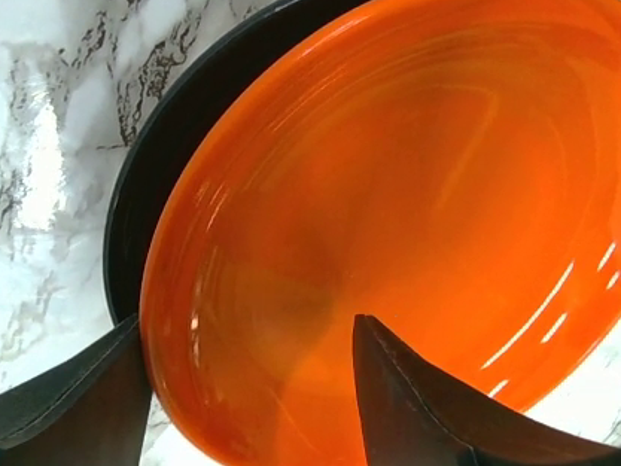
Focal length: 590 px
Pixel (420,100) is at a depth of 6 inches.
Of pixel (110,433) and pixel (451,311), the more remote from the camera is pixel (451,311).
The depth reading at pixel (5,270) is 6 inches.
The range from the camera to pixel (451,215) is 7 inches.
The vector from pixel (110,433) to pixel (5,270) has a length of 3 inches.
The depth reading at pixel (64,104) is 6 inches.
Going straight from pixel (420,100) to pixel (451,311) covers 3 inches.
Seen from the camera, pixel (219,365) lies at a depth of 6 inches.
